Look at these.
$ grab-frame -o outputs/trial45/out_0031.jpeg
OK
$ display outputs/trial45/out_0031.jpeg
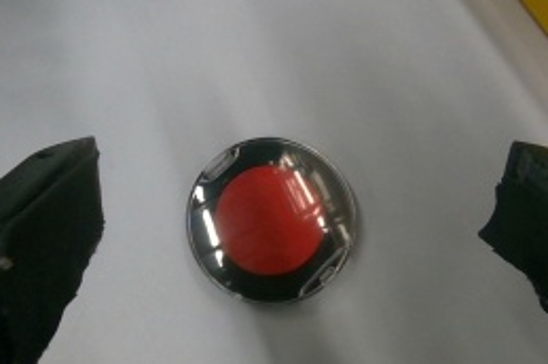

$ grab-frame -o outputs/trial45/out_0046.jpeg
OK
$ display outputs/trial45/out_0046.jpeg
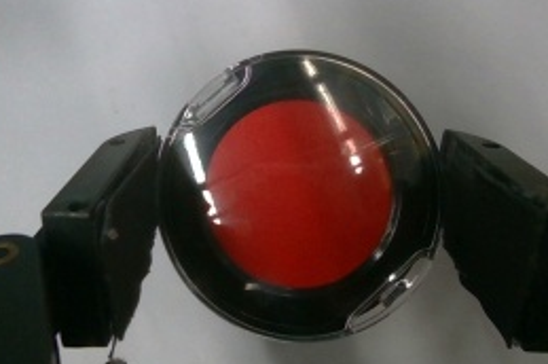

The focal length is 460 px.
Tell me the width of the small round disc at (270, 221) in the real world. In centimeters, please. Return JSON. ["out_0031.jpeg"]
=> {"estimate_cm": 6.2}
